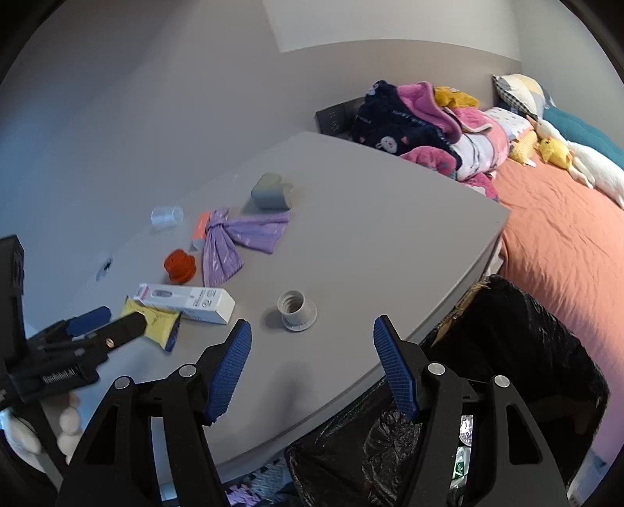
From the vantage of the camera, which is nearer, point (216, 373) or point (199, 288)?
point (216, 373)

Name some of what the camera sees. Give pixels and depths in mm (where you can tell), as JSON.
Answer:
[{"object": "black-lined bin", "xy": [520, 351]}, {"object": "grey counter", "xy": [352, 242], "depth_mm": 256}]

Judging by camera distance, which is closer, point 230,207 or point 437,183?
point 437,183

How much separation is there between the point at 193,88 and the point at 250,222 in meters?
0.333

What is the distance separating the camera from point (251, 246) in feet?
0.945

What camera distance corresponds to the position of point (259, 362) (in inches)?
7.43

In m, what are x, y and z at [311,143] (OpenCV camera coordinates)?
(-0.001, -0.237, 0.477)

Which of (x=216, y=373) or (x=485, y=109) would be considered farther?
(x=485, y=109)

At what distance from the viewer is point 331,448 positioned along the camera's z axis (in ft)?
0.663

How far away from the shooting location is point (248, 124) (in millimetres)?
466

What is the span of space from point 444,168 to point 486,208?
201 mm

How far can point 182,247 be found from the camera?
342 millimetres

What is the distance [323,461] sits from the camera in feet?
0.646

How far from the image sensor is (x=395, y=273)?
0.216 meters

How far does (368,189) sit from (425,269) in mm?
150

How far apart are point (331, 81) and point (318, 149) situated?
0.793ft

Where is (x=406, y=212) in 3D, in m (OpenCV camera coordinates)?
(0.112, -0.050, 0.267)

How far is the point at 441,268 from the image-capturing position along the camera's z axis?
0.205m
